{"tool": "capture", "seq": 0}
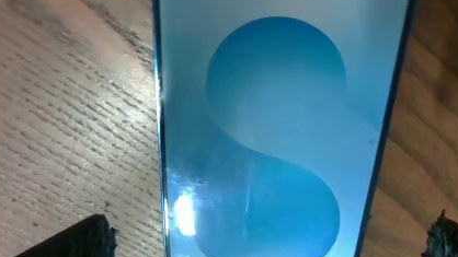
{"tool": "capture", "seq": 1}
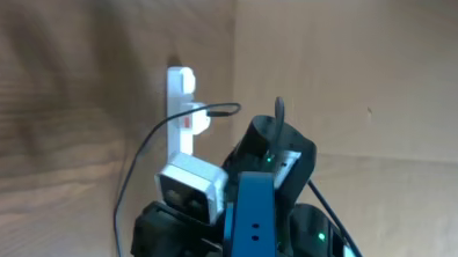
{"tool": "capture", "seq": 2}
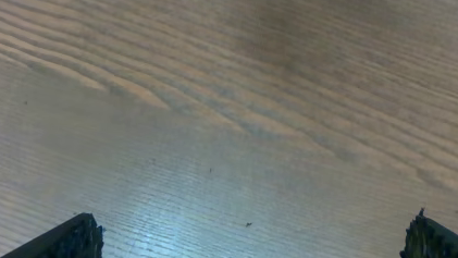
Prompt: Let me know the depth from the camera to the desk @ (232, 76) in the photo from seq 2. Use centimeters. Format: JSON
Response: {"estimate_cm": 33.1}

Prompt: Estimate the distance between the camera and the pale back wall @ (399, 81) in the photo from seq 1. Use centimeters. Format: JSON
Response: {"estimate_cm": 90.1}

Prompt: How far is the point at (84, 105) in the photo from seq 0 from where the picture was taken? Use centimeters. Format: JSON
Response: {"estimate_cm": 12.7}

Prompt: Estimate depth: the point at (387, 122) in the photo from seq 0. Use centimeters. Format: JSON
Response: {"estimate_cm": 11.1}

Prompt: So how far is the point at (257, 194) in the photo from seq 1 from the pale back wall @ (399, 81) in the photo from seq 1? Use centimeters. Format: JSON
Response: {"estimate_cm": 91.3}

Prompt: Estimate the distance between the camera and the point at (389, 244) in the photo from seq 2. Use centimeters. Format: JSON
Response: {"estimate_cm": 32.1}

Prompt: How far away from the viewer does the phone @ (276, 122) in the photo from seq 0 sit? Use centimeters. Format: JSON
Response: {"estimate_cm": 11.4}

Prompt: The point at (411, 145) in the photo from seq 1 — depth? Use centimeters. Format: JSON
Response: {"estimate_cm": 90.6}

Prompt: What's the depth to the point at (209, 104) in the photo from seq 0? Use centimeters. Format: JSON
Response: {"estimate_cm": 11.3}

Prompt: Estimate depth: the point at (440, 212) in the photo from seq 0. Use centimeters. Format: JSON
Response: {"estimate_cm": 13.4}

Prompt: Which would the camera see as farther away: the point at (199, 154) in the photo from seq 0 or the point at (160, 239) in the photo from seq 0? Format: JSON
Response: {"estimate": "point at (160, 239) in the photo from seq 0"}

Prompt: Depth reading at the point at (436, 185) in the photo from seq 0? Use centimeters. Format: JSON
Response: {"estimate_cm": 12.9}

